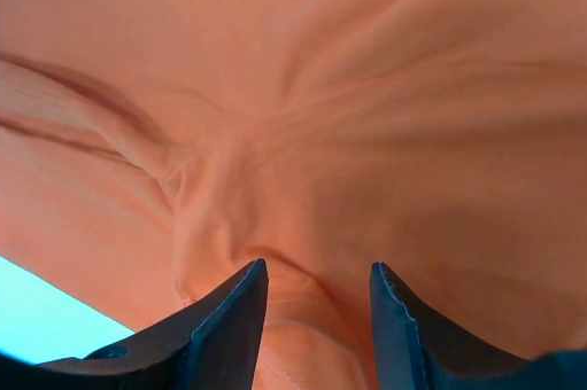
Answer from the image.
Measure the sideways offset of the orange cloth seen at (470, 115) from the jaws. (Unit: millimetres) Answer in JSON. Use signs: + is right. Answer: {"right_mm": 49}
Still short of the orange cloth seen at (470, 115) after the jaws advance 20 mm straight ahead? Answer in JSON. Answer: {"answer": true}
